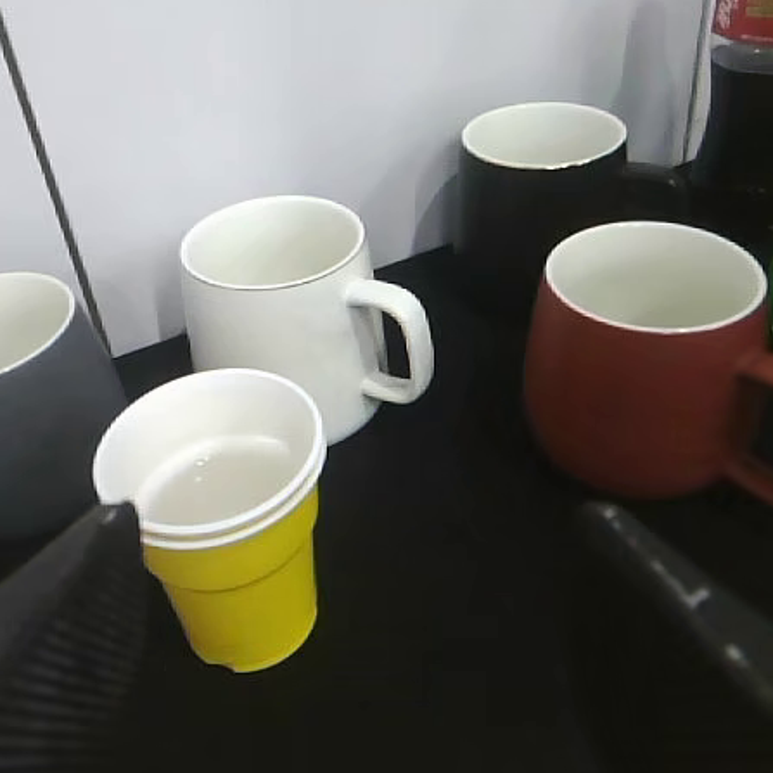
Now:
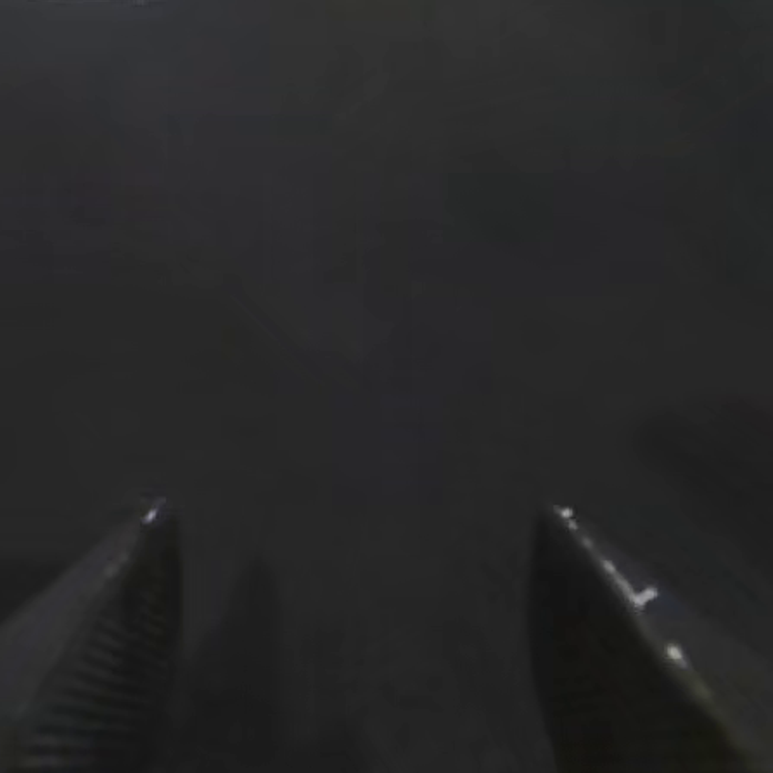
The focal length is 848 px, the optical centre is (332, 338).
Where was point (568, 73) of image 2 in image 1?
out of view
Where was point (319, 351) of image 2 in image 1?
out of view
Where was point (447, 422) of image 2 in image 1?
out of view
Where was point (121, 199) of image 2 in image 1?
out of view
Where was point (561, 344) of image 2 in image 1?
out of view
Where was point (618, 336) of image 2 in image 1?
out of view
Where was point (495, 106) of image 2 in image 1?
out of view
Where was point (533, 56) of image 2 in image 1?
out of view
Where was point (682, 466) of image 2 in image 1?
out of view
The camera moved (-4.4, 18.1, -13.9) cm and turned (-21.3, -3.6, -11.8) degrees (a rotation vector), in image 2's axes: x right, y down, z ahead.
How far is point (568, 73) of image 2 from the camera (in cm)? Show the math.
Same point in image 1: out of view, so can't triangulate
Estimated depth ≈ 39.6 cm
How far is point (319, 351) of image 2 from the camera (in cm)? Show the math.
Same point in image 1: out of view, so can't triangulate
Estimated depth ≈ 31.7 cm
